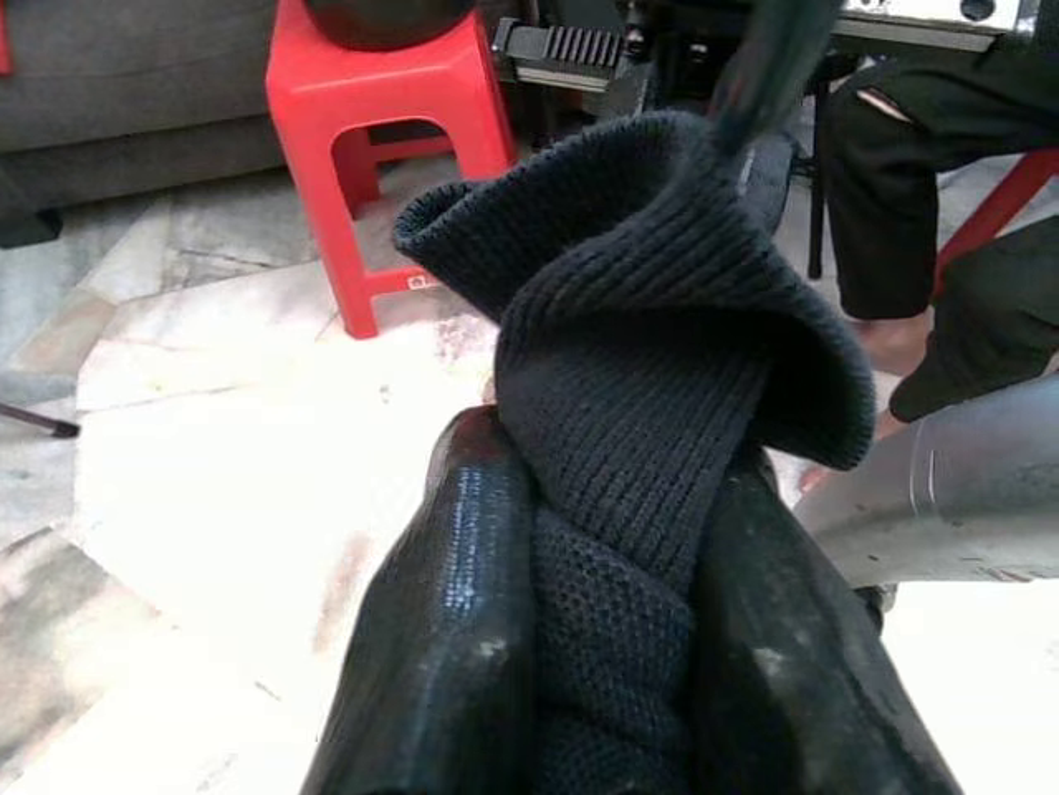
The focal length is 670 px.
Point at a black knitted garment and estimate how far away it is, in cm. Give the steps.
Pixel: (664, 340)
Endpoints: (540, 485), (872, 401)
Apparent span = √((872 - 540)² + (485 - 401)²) = 342 px
Real span ≈ 3.5 cm
Depth = focal length × real span / apparent span = 670 × 3.5 / 342 = 6.9 cm
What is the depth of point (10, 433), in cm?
101.7
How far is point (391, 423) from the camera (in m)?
1.007
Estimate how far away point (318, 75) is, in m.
0.827
